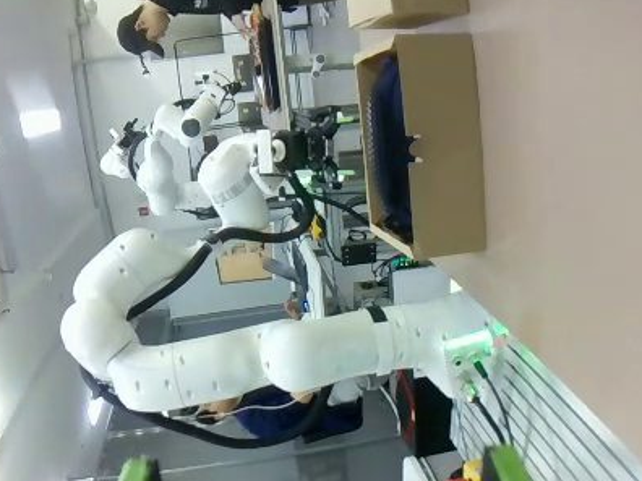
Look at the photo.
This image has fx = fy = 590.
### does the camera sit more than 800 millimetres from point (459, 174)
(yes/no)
no

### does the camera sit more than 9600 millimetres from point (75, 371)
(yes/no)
no

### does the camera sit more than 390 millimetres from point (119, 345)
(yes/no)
yes

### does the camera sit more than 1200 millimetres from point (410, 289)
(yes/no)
yes

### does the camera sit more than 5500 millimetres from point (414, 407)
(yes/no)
no

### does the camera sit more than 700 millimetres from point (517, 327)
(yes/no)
no

